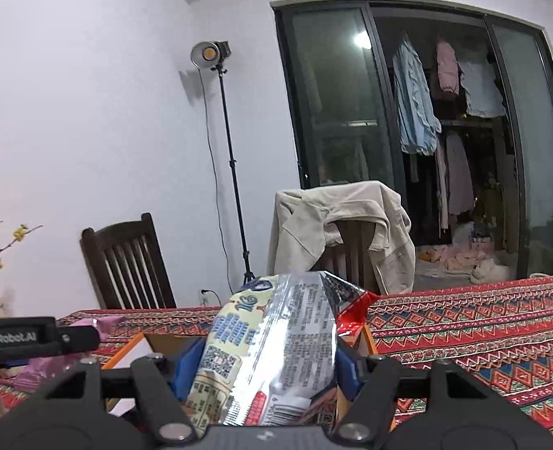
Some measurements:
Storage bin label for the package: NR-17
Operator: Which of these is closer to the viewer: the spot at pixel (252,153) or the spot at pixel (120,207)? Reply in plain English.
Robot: Out of the spot at pixel (252,153) and the spot at pixel (120,207), closest to the camera is the spot at pixel (120,207).
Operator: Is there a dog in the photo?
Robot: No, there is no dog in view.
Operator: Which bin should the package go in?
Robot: Bin NR-17
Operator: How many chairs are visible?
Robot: Two chairs
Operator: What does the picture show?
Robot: A gripper holds a shiny printed package over a table with a patterned red cloth, with chairs, a lamp on a stand and hanging clothes behind it.
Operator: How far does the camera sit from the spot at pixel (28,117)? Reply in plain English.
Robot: The distance from the camera to the spot at pixel (28,117) comes out to 63.3 cm.
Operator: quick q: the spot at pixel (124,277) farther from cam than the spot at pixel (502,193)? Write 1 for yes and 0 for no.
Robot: 0
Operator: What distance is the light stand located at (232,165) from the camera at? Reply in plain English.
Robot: From the lens, the light stand located at (232,165) is about 181.4 cm away.
